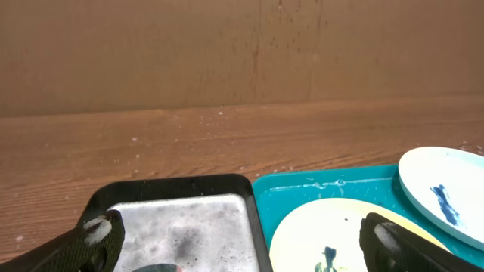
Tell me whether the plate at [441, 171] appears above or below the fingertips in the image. The plate at [441, 171] appears above the fingertips in the image.
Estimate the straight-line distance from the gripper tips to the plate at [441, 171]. About 16.3 in straight-line.
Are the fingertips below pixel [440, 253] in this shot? No.
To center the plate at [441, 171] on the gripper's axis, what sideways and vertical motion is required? It's 12.0 in right and 5.5 in down in the gripper's frame.
